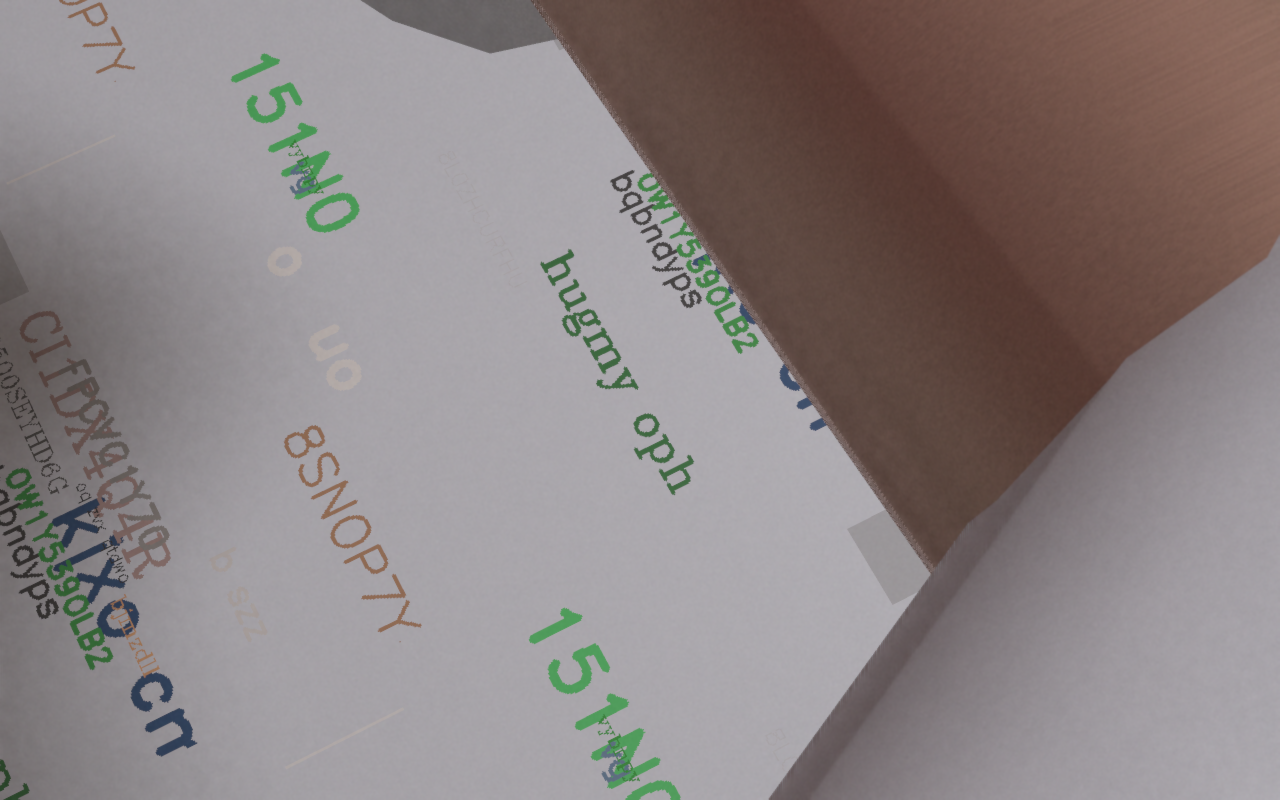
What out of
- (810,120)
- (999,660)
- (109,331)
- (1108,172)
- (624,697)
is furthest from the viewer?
(109,331)

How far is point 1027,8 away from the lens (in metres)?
0.219

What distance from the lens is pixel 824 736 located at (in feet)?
0.671

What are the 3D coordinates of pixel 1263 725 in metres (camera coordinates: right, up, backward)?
(0.044, -0.023, -0.166)

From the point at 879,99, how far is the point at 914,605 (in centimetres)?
4.9

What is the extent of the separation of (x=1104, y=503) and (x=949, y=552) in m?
0.029

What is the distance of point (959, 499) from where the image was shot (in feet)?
0.717

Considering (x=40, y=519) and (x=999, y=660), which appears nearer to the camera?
(x=999, y=660)

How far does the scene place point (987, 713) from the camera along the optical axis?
0.179 meters

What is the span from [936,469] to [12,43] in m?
0.441

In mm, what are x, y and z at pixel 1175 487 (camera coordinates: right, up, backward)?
(42, -7, -184)

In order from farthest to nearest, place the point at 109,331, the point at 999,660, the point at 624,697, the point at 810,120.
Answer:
the point at 109,331 → the point at 624,697 → the point at 810,120 → the point at 999,660

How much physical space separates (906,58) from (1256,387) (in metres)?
0.055

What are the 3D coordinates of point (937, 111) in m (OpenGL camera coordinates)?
(0.028, 0.027, -0.220)

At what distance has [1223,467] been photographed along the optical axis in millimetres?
182

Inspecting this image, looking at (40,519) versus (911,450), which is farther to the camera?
(40,519)

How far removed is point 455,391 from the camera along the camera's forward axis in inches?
22.28

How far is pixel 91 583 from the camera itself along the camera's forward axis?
54.7cm

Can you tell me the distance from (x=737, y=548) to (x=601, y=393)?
5.1 centimetres

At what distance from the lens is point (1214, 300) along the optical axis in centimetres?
19.9

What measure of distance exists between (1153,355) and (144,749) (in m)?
0.376

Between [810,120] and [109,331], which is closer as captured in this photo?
[810,120]

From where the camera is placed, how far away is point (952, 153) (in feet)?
0.715
